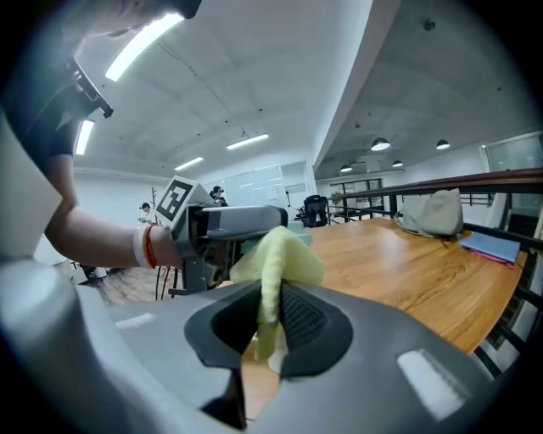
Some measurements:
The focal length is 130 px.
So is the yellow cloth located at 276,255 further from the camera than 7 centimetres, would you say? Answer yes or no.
yes
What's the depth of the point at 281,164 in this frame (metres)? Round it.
Maybe 4.06 metres.
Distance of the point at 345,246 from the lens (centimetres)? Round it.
51 centimetres.
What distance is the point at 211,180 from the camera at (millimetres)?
4550 millimetres, roughly.
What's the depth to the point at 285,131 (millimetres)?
I'd say 3797 millimetres.
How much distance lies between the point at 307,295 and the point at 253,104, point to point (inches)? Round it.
Just about 155 inches.
